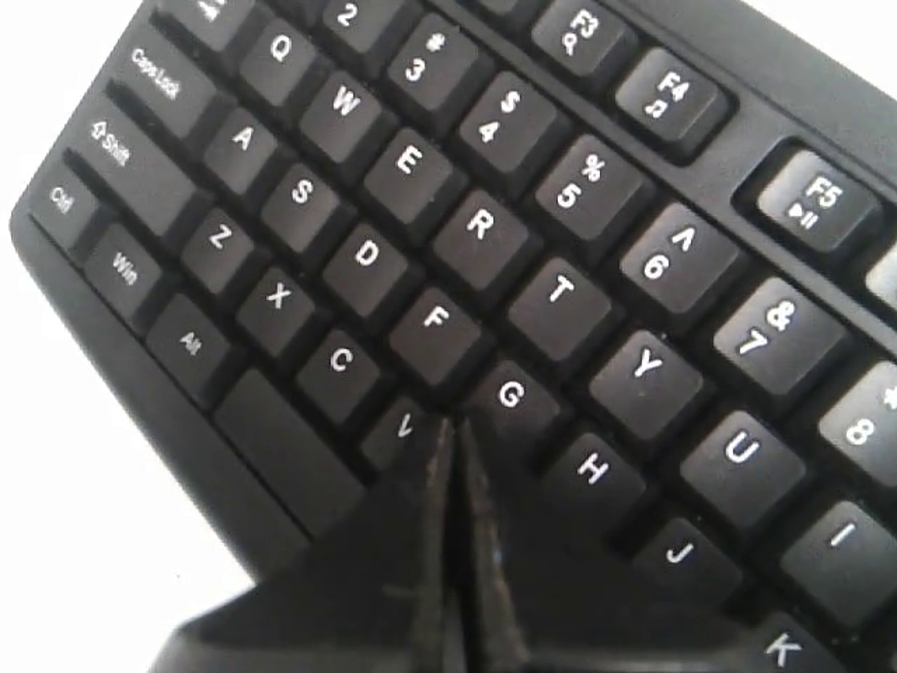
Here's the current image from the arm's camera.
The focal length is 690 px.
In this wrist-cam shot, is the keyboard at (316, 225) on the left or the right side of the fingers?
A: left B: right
A
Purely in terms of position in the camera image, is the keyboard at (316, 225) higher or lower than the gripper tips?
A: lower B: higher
B
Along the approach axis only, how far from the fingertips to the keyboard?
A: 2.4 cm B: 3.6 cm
B
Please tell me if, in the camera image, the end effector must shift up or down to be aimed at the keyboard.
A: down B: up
B
